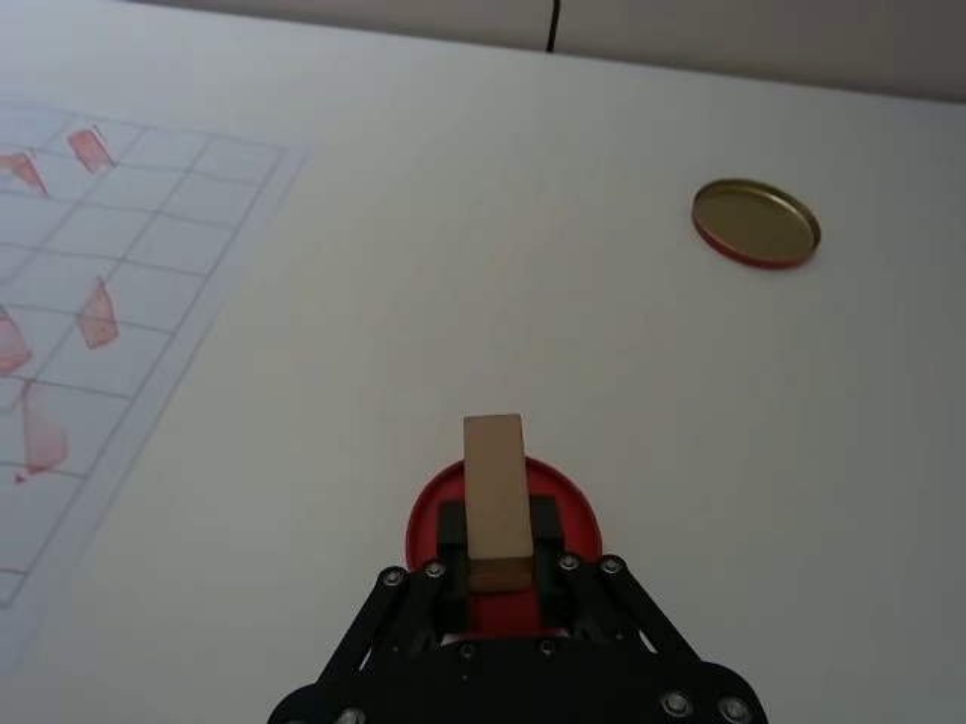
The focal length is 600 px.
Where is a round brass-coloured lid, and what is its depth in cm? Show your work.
Pixel: (749, 219)
Edge pixels: (693, 203), (817, 244)
Span in pixels = √((817 - 693)² + (244 - 203)²) = 131 px
Physical span ≈ 6.4 cm
Depth = focal length · physical span / span in pixels = 600 · 6.4 / 131 = 29.3 cm
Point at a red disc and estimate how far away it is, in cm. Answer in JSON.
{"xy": [498, 614], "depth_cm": 16.7}
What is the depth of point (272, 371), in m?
0.24
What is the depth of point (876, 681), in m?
0.19
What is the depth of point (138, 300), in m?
0.25
